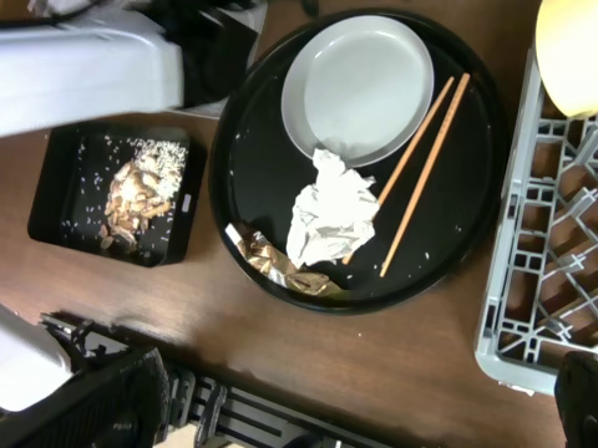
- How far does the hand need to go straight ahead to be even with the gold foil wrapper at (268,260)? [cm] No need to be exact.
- 34 centimetres.
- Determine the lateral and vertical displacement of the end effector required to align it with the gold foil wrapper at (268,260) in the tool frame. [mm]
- Left: 105 millimetres, down: 167 millimetres.
